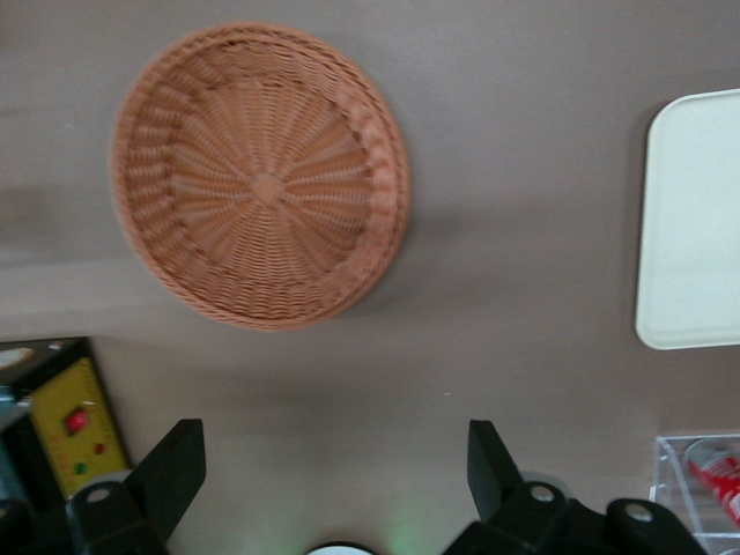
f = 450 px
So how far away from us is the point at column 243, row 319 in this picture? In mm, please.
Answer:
Around 472 millimetres.
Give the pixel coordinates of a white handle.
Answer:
I can't tell, because I don't see any white handle.
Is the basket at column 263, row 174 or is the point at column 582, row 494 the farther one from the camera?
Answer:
The point at column 582, row 494 is farther.
